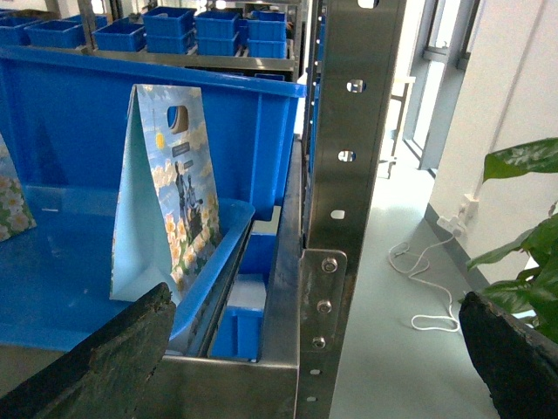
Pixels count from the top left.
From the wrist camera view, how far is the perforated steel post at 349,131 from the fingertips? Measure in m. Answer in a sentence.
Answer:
Distance is 0.173 m.
